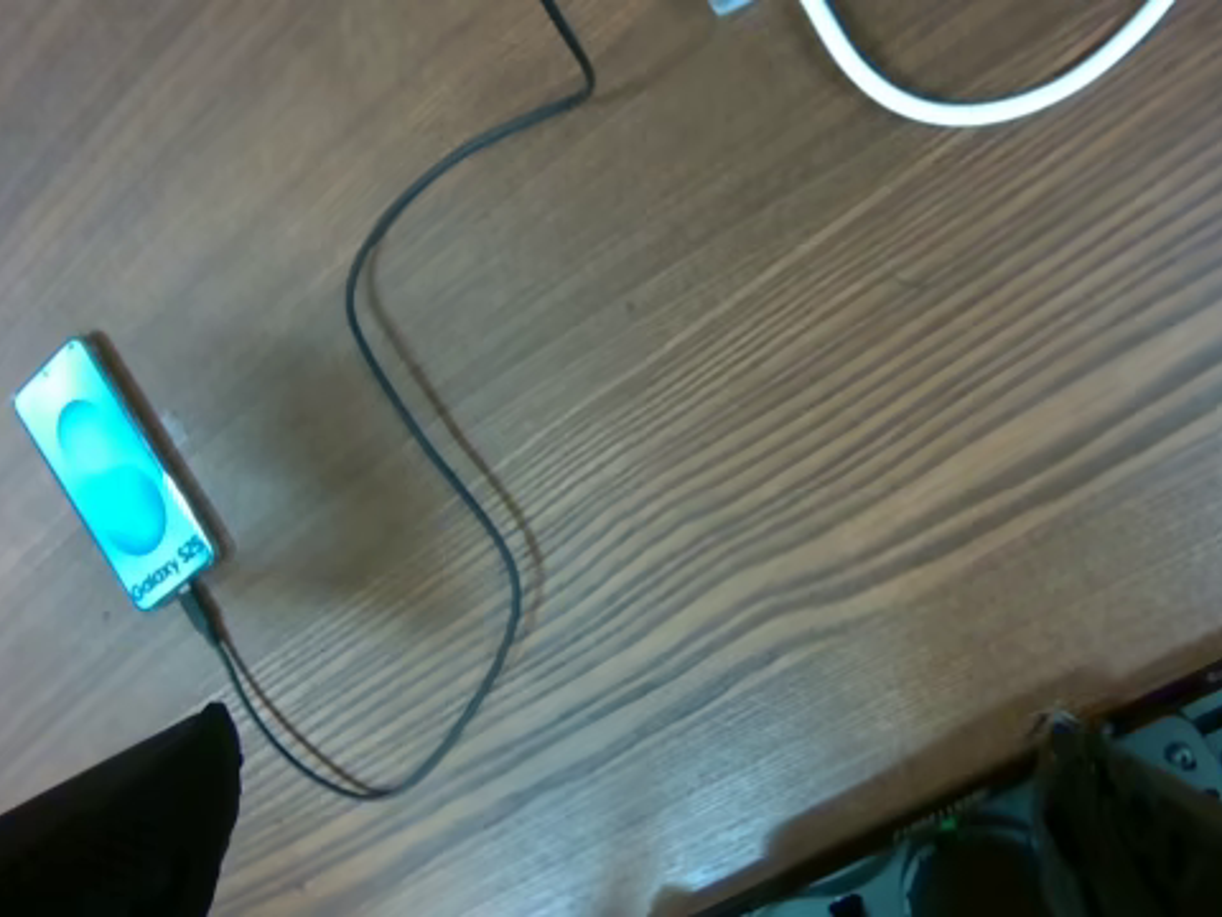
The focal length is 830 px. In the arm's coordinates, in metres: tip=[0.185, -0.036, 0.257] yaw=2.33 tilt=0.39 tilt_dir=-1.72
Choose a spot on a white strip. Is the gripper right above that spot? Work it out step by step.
White strip: at (938, 113)
Where the gripper would land: (797, 461)
Error right in the image ≈ 0.052 m
Error up in the image ≈ 0.139 m
Image right, in the arm's axes = (cos(yaw), sin(yaw)) = (cos(2.33), sin(2.33)) = (-0.688, 0.725)
Image up, in the arm's axes = (-sin(yaw), cos(yaw)) = (-0.725, -0.688)
Move = error right × image right + error up × image up = 0.052 × (-0.688, 0.725) + 0.139 × (-0.725, -0.688) = (-0.137, -0.058) m
Goal = tip + move = (0.185, -0.036) + (-0.137, -0.058) = (0.048, -0.094) m
Distance to move = √((-0.137)² + (-0.058)²) = 0.149 m
Lined up (within 0.02 m)? 0.149 ≥ 0.02, so no
